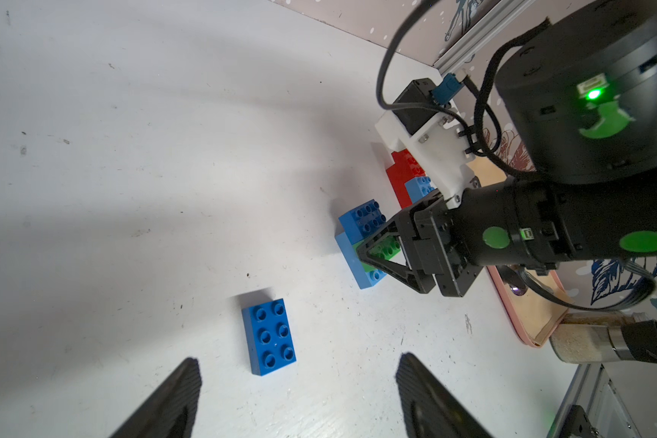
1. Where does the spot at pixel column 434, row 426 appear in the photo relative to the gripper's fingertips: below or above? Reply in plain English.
In the photo, the spot at pixel column 434, row 426 is below the gripper's fingertips.
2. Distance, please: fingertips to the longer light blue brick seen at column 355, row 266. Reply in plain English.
roughly 8.0 inches
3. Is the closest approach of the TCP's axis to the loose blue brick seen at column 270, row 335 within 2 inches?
nope
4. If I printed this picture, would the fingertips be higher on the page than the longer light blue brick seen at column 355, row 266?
Nope.
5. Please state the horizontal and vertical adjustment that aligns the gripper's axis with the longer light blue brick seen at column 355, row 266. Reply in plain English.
Shift 2.6 inches right and 3.3 inches down.
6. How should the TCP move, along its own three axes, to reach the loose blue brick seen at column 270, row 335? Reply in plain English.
The gripper should go 0.8 inches left, 3.1 inches down and 3.1 inches forward.
